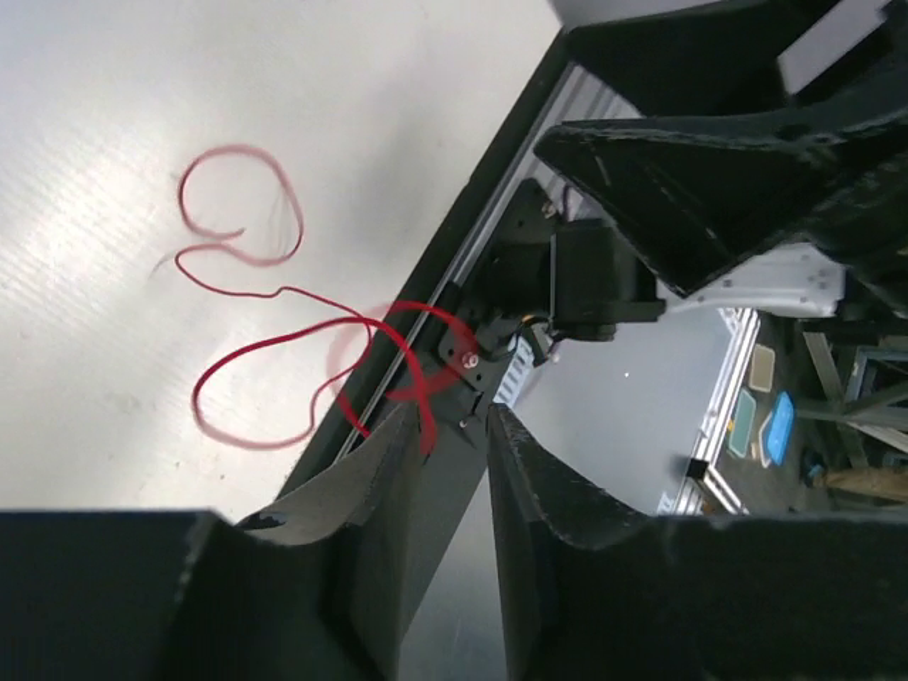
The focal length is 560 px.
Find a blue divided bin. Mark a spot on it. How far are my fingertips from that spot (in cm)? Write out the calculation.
Where the fingertips would meet: at (451, 413), depth ≈ 14.9 cm
Blue divided bin: at (776, 436), depth ≈ 320.5 cm
Ahead = object depth − fingertip depth = 320.5 − 14.9 = 305.6 cm
Right of the fingertips ≈ 185.5 cm
Down from the fingertips ≈ 48.8 cm
Total distance = √(ahead² + right² + down²) = √(305.6² + 185.5² + 48.8²) = 360.8 cm
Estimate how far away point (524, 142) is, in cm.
51.6
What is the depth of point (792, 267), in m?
0.450
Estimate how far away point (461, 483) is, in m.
0.482
